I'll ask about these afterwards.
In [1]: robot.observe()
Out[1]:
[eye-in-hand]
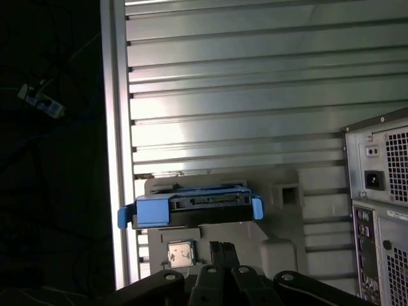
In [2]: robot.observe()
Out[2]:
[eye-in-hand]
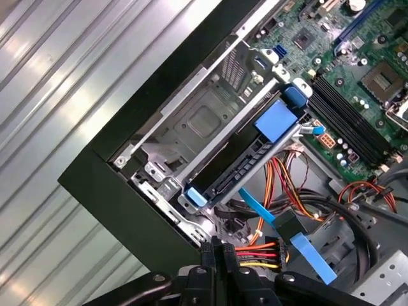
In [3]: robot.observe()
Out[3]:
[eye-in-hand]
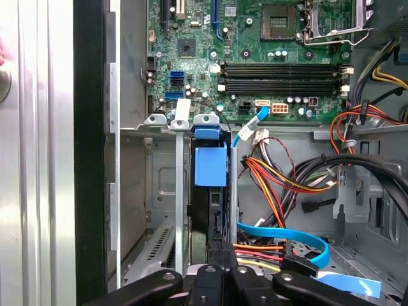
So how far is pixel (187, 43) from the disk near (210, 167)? Looks like 197 mm.
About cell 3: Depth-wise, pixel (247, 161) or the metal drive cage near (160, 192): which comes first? Pixel (247, 161) is closer.
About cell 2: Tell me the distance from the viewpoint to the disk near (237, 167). Approximately 195 mm.
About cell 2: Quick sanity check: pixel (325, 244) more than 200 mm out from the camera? Yes
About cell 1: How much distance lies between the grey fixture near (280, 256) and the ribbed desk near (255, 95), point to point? The distance is about 230 mm.
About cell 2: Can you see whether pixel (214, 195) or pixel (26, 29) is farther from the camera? Pixel (26, 29) is further away.
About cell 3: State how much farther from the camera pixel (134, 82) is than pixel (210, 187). 92 mm, approximately.
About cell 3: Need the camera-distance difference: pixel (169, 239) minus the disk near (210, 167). That's about 101 mm.
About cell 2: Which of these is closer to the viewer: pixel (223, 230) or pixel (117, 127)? pixel (117, 127)
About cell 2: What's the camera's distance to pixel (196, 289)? Somewhere near 93 mm.
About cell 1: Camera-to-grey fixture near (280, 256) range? The grey fixture near (280, 256) sits about 212 mm away.
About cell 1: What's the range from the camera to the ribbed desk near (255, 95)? Around 365 mm.
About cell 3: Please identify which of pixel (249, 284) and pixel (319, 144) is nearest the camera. Pixel (249, 284) is the nearer one.
